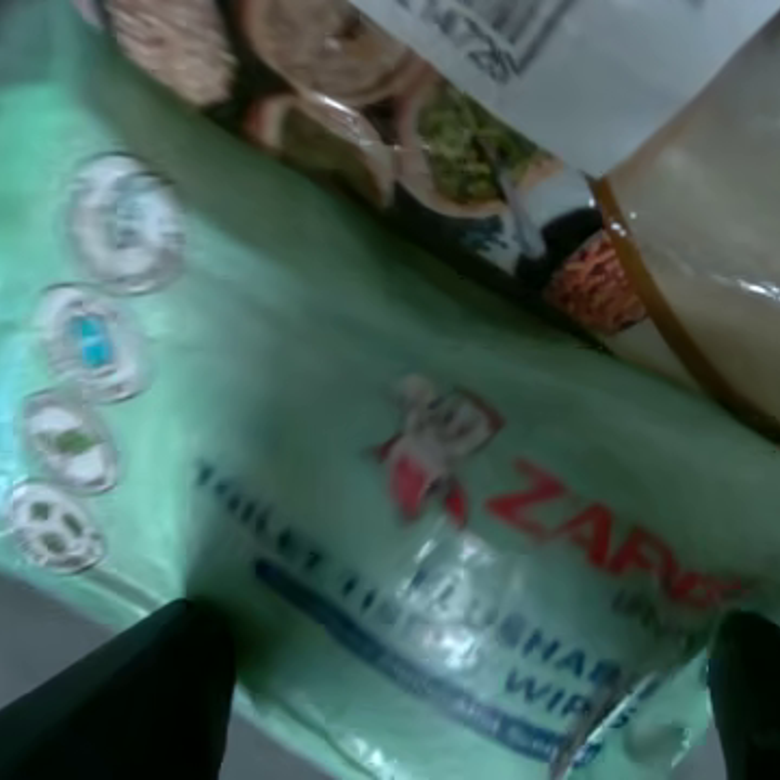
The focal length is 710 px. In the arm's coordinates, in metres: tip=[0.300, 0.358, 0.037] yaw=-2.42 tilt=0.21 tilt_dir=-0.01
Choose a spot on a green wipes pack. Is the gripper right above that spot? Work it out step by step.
Green wipes pack: at (313, 499)
Where the gripper would land: (458, 640)
Error right in the image: about -0.015 m
Error up in the image: about 0.025 m
Image right, in the arm's axes = (cos(yaw), sin(yaw)) = (cos(-2.42), sin(-2.42)) = (-0.751, -0.661)
Image up, in the arm's axes = (-sin(yaw), cos(yaw)) = (0.661, -0.751)
Move = error right * image right + error up * image up = -0.015 * (-0.751, -0.661) + 0.025 * (0.661, -0.751) = (0.028, -0.009) m
New position = tip + move = (0.300, 0.358) + (0.028, -0.009) = (0.328, 0.349) m
Distance to move = sqrt(0.028^2 + (-0.009)^2) = 0.029 m
Lined up (within 0.02 m)? 0.029 >= 0.02, so no
